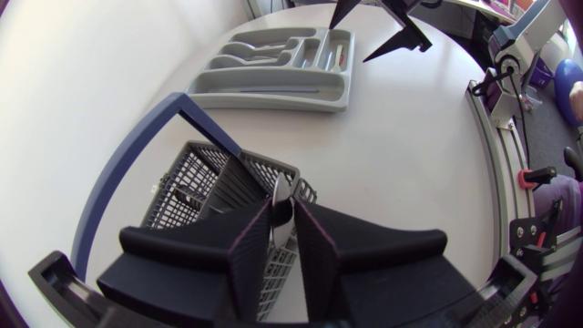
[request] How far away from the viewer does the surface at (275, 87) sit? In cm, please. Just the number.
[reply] 42.4
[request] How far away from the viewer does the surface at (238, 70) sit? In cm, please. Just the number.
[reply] 41.8
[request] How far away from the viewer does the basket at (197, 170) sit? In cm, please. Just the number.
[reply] 24.8
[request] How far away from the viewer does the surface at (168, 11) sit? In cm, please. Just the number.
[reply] 58.1
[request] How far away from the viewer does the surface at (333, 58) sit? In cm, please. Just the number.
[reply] 43.1
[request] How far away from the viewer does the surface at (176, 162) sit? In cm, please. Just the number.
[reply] 22.0
